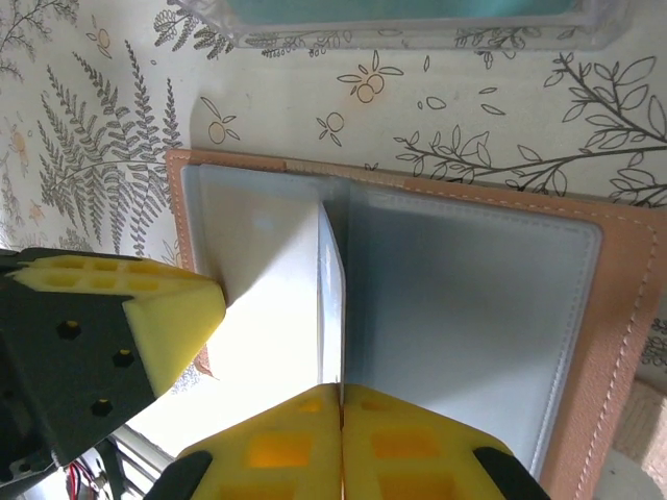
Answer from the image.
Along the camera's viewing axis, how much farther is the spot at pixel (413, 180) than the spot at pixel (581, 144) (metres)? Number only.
0.023
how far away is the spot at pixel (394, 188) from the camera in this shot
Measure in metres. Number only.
0.113
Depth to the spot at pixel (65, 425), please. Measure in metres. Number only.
0.121
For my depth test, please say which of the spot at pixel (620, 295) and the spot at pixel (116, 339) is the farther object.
spot at pixel (116, 339)
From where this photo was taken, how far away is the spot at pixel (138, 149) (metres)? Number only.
0.179
